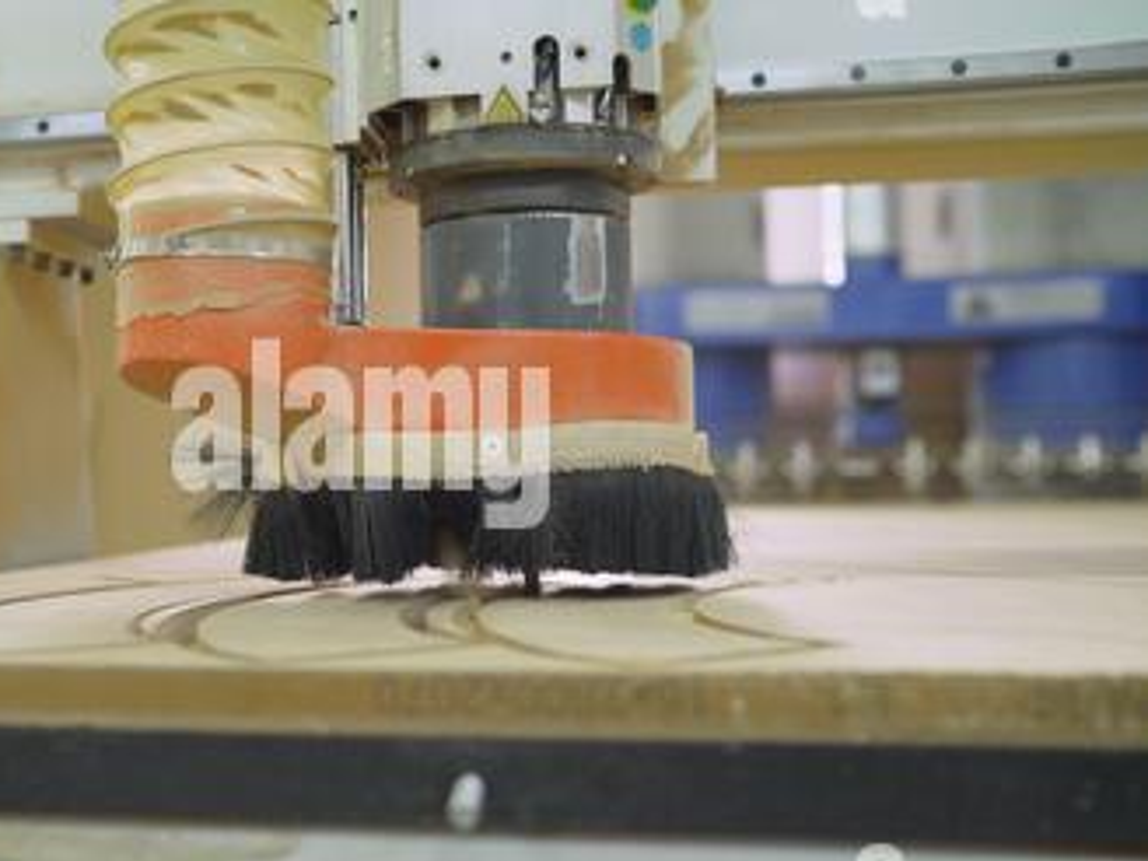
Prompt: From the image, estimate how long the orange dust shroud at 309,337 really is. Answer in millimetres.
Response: about 300 mm

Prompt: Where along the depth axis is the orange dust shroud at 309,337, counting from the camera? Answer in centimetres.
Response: about 104 cm

